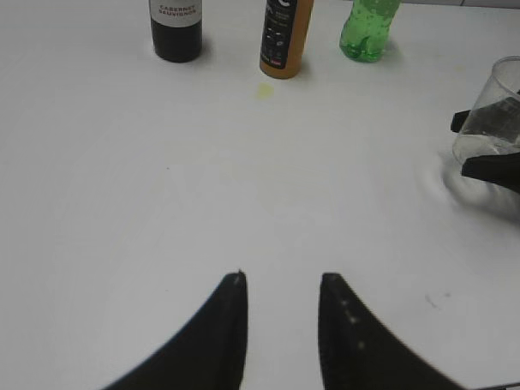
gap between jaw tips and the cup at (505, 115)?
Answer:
32.6cm
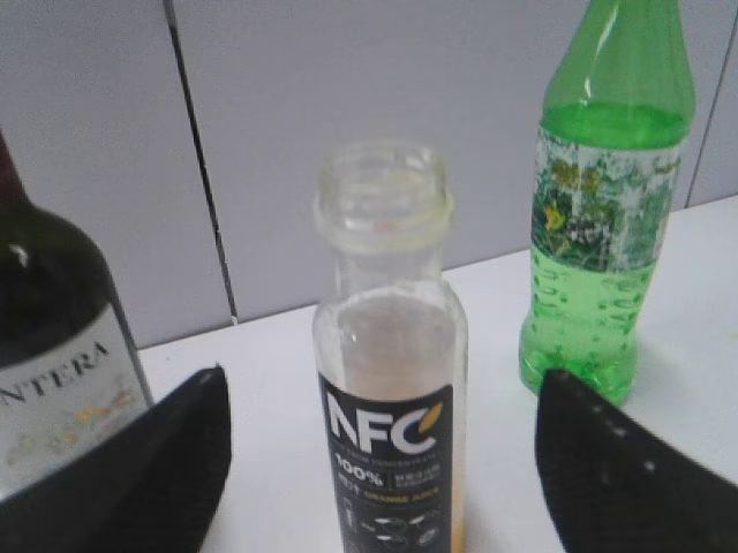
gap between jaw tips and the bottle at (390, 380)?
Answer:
5.3cm
